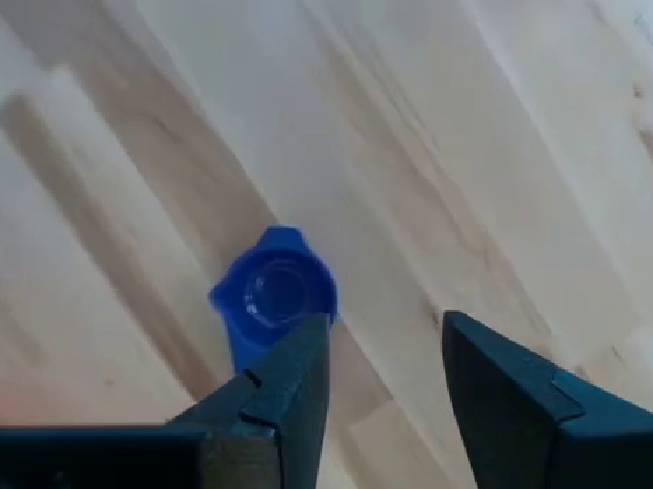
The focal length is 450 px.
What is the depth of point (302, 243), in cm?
20.7
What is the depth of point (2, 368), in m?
0.229
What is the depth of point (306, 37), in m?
0.221
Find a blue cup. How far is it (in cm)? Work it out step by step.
Location: (276, 288)
Endpoints: (222, 316), (323, 264)
Apparent size = sqrt((323 - 222)^2 + (316 - 264)^2) = 114 px
Real size ≈ 5.3 cm
Distance = focal length * real size / apparent size = 450 * 5.3 / 114 = 20.9 cm
